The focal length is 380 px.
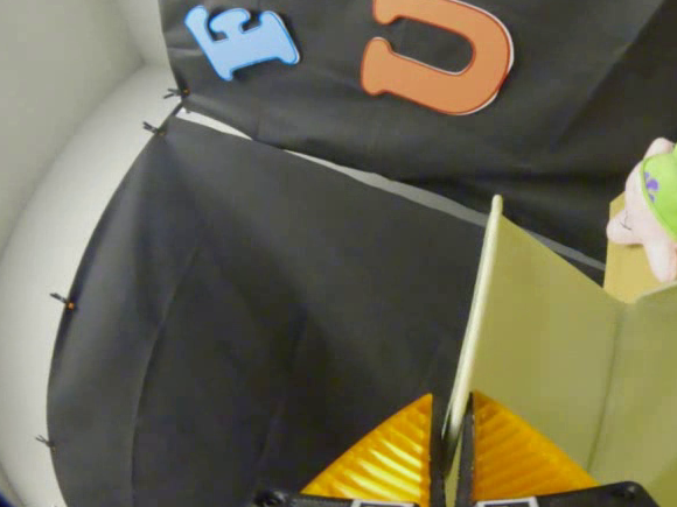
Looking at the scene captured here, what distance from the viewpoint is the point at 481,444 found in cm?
9.4

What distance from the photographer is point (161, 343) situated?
908mm

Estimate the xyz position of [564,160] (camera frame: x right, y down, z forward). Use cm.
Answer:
(43.2, -21.4, 61.8)

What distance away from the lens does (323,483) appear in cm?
8.3

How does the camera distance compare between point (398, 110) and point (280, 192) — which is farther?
point (280, 192)

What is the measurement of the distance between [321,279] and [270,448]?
0.52m

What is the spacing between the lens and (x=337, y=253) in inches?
38.20

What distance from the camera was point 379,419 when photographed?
0.82 metres

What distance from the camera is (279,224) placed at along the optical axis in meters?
1.01

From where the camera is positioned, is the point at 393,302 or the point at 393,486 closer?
the point at 393,486

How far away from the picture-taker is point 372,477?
0.08m

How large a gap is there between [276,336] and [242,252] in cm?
26.6

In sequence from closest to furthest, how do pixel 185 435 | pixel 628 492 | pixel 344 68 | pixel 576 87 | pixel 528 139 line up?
pixel 628 492, pixel 576 87, pixel 528 139, pixel 344 68, pixel 185 435

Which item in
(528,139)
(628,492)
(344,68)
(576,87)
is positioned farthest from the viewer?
(344,68)

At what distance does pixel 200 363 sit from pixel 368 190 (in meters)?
0.70

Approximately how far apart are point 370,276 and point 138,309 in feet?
2.20

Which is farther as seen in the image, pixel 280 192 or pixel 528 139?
pixel 280 192

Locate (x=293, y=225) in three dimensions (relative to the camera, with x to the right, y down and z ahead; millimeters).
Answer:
(-123, -84, 1005)

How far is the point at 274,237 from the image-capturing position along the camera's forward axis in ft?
3.28

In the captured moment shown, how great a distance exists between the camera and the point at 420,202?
100.7cm

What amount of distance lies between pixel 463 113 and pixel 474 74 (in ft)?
0.36

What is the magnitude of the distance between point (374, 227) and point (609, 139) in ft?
2.05

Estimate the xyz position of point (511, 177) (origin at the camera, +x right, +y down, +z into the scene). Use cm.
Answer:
(36.9, -19.2, 73.8)
